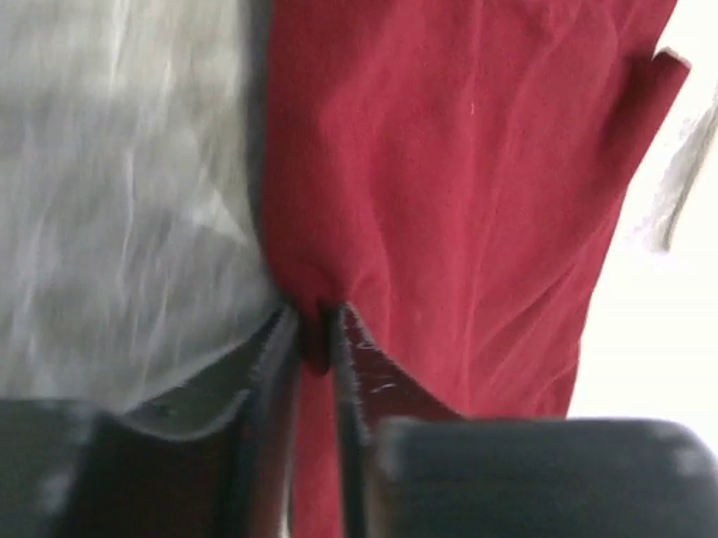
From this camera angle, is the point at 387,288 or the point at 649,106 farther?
the point at 649,106

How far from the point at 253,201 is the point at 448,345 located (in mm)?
110

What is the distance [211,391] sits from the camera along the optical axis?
8.4cm

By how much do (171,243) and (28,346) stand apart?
33mm

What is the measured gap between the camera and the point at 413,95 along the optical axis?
147 millimetres

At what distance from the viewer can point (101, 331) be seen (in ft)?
0.36

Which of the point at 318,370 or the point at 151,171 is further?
the point at 318,370

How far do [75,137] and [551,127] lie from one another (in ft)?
0.58

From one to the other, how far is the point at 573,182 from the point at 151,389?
192mm

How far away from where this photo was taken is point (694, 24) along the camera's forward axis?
315mm

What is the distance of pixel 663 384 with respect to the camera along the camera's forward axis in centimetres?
77.7

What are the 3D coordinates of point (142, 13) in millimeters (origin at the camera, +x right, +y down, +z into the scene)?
(-37, -44, 91)

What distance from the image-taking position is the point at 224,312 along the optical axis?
0.439 feet

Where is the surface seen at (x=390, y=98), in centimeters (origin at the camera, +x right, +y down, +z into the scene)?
(0.8, -4.4, 14.1)

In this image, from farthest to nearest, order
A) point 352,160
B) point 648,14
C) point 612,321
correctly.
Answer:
point 612,321, point 648,14, point 352,160

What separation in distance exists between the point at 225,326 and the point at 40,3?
0.08m

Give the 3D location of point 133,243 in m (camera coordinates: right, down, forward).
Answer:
(-0.045, -0.005, 0.108)

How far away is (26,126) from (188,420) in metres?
0.05

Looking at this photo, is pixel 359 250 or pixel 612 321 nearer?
pixel 359 250

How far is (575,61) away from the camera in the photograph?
20.6 centimetres

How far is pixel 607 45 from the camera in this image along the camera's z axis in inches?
8.38

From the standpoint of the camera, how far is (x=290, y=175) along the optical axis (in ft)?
0.41

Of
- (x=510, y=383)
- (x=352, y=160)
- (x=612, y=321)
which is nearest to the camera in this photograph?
(x=352, y=160)
